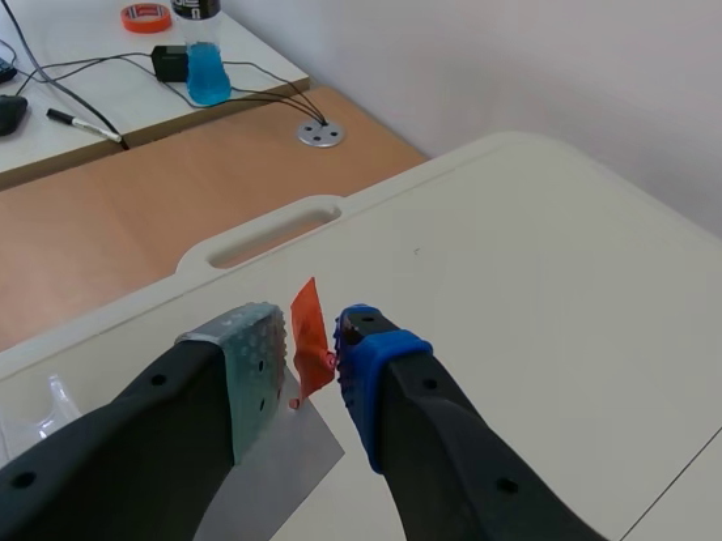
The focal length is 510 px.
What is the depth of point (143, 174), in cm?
71.4
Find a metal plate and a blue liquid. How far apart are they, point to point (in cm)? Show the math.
Metal plate: at (317, 136), depth ≈ 79.6 cm
Blue liquid: at (209, 85), depth ≈ 80.7 cm
Difference across the image ≈ 19.2 cm
Depth difference = 80.7 - 79.6 = 1.1 cm
Distance = sqrt(difference across the image^2 + depth difference^2) = sqrt(19.2^2 + 1.1^2) = 19.2 cm
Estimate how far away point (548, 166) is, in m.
0.419
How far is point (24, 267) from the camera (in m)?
0.598
